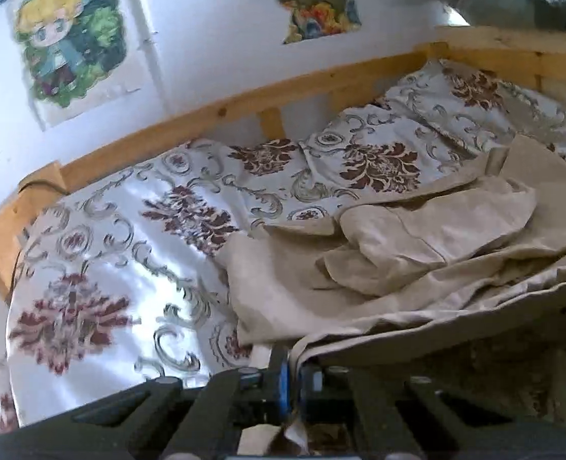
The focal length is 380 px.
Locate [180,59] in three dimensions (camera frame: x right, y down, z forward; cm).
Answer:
(-24.0, -40.4, 79.8)

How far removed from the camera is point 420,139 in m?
0.721

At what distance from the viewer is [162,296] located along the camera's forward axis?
0.445 metres

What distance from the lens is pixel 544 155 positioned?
50.7 cm

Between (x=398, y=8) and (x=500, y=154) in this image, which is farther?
(x=398, y=8)

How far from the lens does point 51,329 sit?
13.99 inches

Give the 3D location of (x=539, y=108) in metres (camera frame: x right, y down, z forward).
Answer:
(0.568, -0.287, 0.672)

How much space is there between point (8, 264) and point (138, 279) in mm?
246

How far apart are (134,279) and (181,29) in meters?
0.624

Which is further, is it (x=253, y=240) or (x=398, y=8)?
(x=398, y=8)

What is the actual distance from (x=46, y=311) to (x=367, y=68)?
34.66 inches

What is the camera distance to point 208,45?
809 millimetres

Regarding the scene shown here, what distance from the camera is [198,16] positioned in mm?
775

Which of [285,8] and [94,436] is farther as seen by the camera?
[285,8]

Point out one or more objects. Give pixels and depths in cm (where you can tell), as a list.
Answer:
- wooden bed rail [197, 119]: 80.1 cm
- floral sheet [111, 266]: 47.5 cm
- large beige sweatshirt [421, 261]

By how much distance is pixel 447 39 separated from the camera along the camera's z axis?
0.915 meters

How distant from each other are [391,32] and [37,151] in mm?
981

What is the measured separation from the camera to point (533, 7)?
1.817 ft
